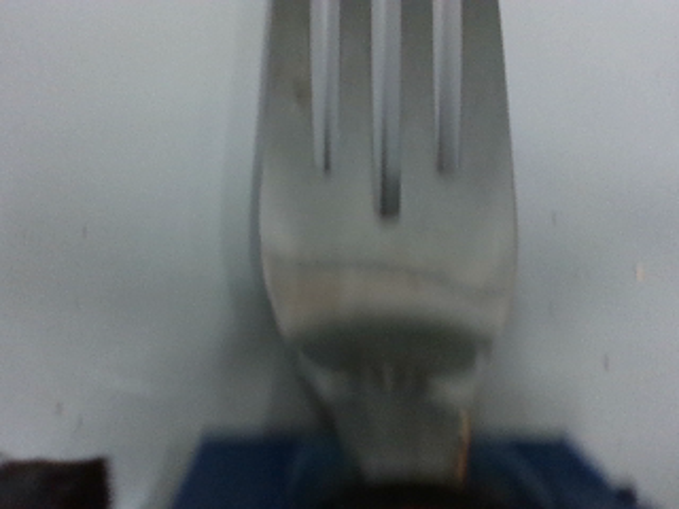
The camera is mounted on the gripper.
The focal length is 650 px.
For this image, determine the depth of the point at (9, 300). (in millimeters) It's 108 mm away.
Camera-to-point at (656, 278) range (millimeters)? Around 113 mm.
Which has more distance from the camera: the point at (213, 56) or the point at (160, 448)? The point at (213, 56) is more distant.
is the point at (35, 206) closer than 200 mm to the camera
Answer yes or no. yes
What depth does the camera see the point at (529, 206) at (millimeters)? Looks like 117 mm.
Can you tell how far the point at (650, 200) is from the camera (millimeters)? Around 119 mm.
